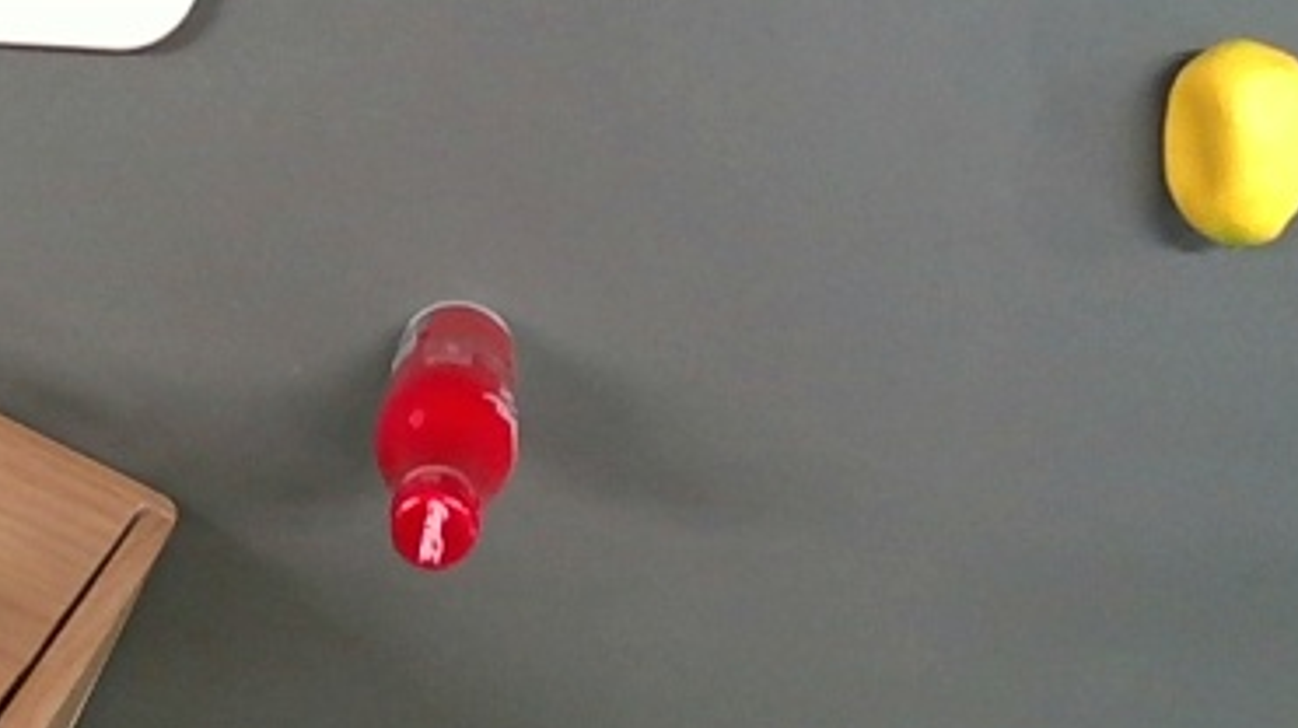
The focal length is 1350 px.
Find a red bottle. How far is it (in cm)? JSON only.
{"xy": [446, 446], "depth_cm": 46.0}
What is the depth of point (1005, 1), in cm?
55.2
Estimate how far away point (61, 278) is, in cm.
59.1
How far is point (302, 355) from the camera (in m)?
0.597
